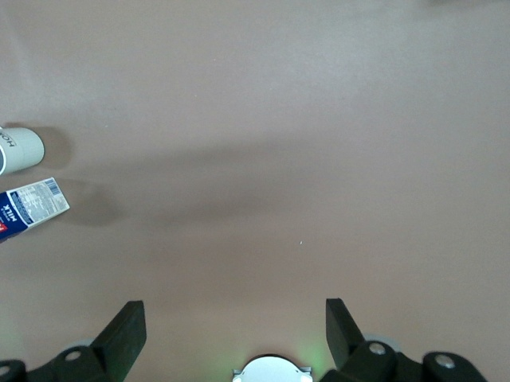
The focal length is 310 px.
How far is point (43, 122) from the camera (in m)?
0.602
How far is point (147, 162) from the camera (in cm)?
60.6
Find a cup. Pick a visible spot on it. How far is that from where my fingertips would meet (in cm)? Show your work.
Where the fingertips would meet: at (236, 304), depth ≈ 16.4 cm
Cup: at (21, 147), depth ≈ 54.7 cm
Forward = object depth - fingertip depth = 54.7 - 16.4 = 38.3 cm
Right of the fingertips ≈ -41.1 cm
Down from the fingertips ≈ -14.0 cm
Total distance = √(forward² + right² + down²) = √(38.3² + (-41.1)² + (-14.0)²) = 57.9 cm
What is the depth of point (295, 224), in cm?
61.2
